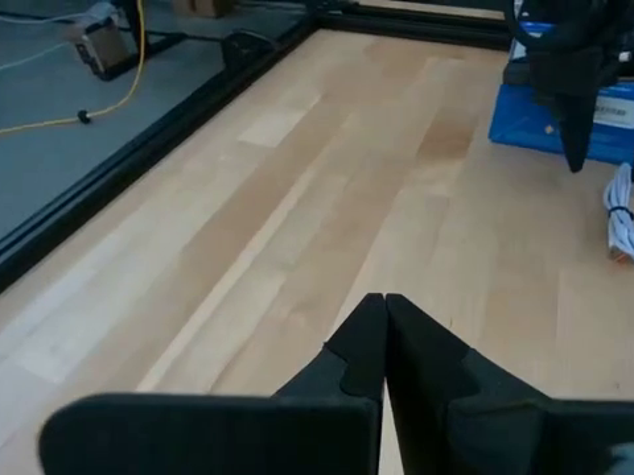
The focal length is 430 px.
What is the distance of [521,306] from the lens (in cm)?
28.6

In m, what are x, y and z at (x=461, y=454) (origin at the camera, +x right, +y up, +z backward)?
(0.018, -0.027, -0.052)

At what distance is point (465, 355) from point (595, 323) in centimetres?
26.3

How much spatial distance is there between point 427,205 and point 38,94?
105.74 inches

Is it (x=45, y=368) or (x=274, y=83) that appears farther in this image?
(x=274, y=83)

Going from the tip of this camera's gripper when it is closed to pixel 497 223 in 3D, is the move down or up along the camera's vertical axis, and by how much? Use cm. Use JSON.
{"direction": "up", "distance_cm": 3.2}

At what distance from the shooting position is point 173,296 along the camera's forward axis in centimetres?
31.1

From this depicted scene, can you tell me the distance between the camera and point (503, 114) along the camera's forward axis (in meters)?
0.412

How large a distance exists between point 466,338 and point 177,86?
8.085ft

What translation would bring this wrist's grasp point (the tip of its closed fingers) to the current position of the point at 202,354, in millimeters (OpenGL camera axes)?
(-89, -54, -167)

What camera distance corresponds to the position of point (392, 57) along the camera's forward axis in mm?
596

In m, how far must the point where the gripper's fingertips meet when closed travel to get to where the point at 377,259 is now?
0.219

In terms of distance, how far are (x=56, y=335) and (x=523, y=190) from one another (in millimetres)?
385

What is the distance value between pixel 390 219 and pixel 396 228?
0.040 ft

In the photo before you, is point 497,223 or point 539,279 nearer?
point 539,279

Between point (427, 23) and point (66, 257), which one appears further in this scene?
point (427, 23)

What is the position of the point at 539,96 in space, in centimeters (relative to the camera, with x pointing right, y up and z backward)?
(19.3, 12.2, -35.8)

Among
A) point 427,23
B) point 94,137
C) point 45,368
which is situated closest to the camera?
point 45,368

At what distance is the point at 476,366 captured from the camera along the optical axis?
0.218 ft

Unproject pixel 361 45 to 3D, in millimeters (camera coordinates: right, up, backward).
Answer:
(67, 285, -633)

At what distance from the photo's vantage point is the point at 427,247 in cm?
33.2

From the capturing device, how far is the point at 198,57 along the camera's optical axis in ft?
8.789

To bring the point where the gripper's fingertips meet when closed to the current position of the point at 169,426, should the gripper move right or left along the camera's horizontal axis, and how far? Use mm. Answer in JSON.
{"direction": "left", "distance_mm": 29}

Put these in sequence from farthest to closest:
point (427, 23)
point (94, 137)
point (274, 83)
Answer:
point (94, 137)
point (427, 23)
point (274, 83)

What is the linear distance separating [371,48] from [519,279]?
448 millimetres

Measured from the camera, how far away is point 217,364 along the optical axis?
10.60 inches

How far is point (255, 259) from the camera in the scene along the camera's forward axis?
1.089ft
